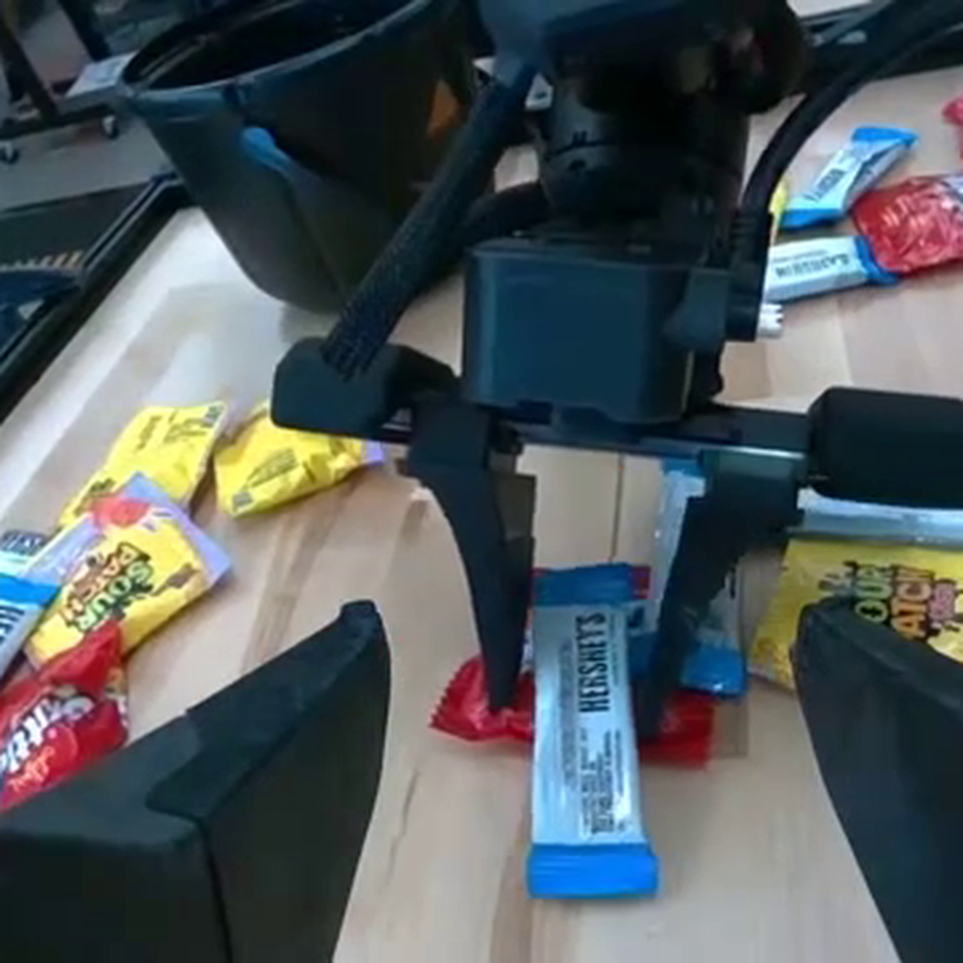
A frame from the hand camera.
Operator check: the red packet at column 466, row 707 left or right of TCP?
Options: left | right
left
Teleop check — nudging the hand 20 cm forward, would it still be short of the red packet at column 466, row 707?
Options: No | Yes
No
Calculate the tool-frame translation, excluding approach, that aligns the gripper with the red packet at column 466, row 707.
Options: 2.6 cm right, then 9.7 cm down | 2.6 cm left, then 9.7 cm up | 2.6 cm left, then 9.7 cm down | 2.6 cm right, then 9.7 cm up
2.6 cm left, then 9.7 cm down
